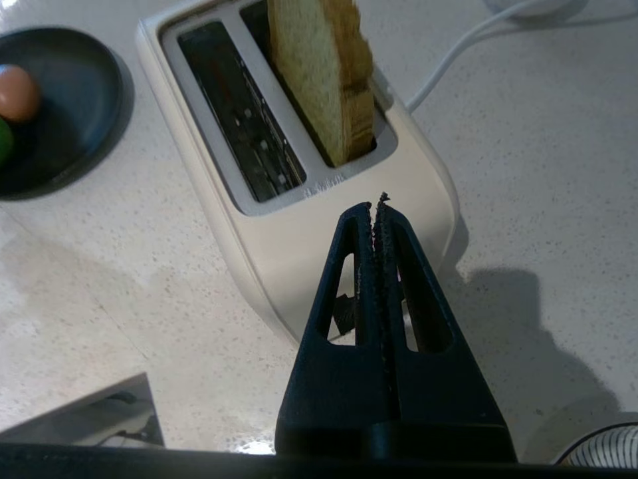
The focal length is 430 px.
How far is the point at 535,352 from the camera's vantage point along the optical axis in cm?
33.7

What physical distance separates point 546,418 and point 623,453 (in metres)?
0.052

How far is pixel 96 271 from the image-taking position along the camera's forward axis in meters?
0.381

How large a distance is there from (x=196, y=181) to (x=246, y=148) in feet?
0.106

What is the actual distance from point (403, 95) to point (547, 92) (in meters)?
0.143

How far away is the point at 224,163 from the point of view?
228 millimetres

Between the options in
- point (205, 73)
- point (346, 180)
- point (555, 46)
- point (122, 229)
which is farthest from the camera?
point (555, 46)

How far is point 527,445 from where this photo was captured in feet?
1.037

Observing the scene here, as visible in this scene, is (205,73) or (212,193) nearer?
(212,193)

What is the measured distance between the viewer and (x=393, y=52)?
440mm

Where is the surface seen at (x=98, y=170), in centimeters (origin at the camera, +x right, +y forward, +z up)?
(-21.5, 41.6, 6.7)

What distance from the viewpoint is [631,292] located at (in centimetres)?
34.7

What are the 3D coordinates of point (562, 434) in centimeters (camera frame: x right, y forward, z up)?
(18.6, 31.7, -14.9)

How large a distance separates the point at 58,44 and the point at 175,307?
12.58 inches

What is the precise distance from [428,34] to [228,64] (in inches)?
11.00

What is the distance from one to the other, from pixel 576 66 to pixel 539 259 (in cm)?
21.5

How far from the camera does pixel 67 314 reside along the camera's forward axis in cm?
37.0

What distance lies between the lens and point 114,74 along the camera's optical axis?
0.433 m

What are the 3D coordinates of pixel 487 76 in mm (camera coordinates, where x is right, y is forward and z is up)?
(170, 425, 166)

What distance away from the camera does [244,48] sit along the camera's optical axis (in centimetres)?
25.6

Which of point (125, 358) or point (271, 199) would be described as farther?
point (125, 358)

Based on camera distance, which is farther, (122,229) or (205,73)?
(122,229)

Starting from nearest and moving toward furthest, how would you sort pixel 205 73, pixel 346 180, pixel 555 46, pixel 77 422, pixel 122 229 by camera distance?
pixel 346 180 → pixel 205 73 → pixel 77 422 → pixel 122 229 → pixel 555 46
